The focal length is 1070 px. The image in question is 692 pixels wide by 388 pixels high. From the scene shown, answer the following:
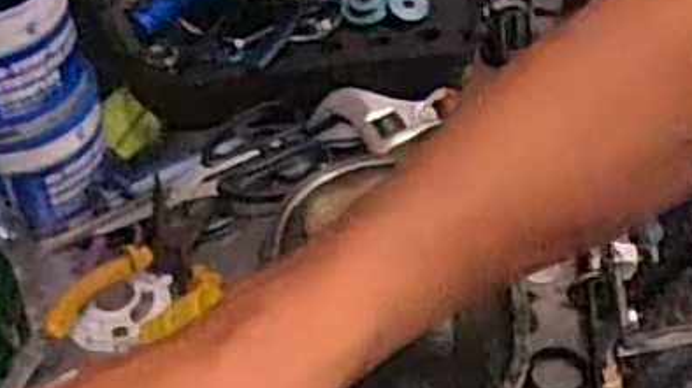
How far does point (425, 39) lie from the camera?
0.78 m

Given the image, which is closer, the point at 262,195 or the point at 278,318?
the point at 278,318

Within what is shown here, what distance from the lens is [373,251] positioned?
340 millimetres

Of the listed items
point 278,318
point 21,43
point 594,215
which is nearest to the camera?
point 278,318

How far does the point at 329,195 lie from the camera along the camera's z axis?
711 mm

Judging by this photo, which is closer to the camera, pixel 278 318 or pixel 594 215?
pixel 278 318

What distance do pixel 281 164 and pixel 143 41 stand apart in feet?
0.49

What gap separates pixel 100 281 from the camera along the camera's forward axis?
66.1 centimetres

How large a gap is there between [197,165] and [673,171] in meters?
0.42

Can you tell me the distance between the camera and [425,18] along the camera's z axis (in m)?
0.78

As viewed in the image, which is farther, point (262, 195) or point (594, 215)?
point (262, 195)

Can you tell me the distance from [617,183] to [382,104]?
15.65 inches

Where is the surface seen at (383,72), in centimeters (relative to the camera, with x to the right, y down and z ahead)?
(2.7, -8.8, 77.5)

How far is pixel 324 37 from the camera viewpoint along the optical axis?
2.564ft

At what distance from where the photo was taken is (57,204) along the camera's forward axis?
710 millimetres

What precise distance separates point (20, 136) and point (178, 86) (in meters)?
0.15

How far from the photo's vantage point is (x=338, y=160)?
73.8cm

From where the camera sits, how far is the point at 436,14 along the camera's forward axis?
0.79 m

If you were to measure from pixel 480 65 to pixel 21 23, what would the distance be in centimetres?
32.4

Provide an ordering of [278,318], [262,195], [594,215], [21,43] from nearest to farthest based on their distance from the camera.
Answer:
[278,318] → [594,215] → [21,43] → [262,195]

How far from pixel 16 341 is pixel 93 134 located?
142 mm

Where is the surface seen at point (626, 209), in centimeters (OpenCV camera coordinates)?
(9.8, 0.5, 37.2)

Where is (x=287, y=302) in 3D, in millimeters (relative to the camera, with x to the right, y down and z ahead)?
(-18, 33, 329)
